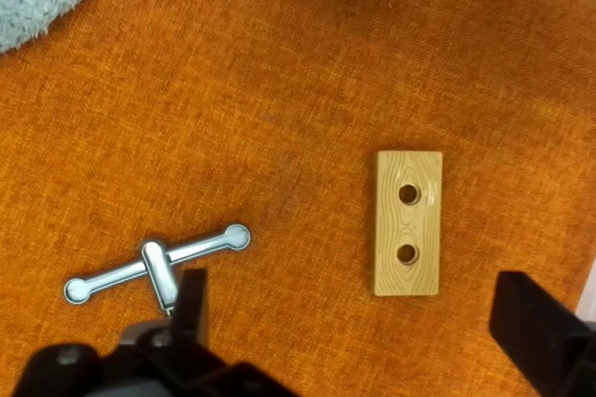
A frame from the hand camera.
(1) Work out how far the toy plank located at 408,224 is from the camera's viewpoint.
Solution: Maybe 31.4 centimetres.
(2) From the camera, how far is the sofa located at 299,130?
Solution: Its depth is about 32.0 centimetres.
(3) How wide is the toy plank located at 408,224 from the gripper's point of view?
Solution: I'd say 4.0 centimetres.
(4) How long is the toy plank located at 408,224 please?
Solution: It's about 8.8 centimetres long.
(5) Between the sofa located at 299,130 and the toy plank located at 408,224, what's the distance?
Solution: The distance is about 8.7 centimetres.
